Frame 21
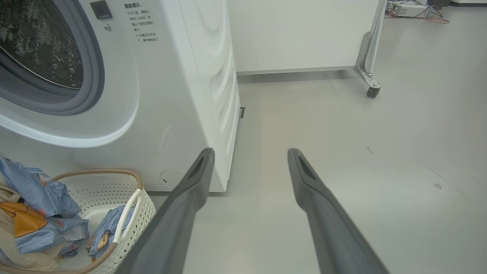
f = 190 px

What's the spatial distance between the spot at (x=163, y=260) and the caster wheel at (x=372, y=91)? 103.0 cm.
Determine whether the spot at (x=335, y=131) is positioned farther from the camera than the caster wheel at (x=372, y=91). No.
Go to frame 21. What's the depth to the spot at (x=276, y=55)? 90.9 cm.
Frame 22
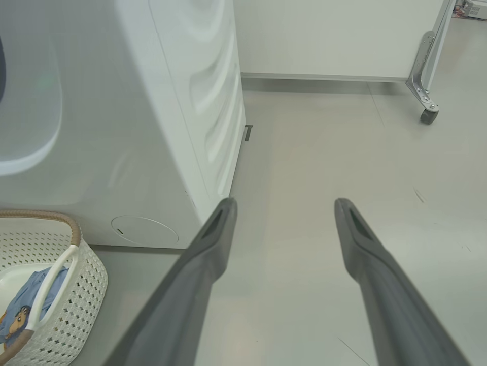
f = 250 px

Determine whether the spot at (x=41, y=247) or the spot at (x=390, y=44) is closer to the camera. The spot at (x=41, y=247).
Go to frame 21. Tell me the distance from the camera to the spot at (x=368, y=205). 49.4 cm.
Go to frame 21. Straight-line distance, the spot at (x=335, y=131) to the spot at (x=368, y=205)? 31.4 cm.
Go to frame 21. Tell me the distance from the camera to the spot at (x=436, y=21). 167.0 cm.
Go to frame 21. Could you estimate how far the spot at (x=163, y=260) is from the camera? 5.6 cm.
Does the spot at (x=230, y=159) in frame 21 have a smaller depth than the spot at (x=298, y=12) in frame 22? Yes.
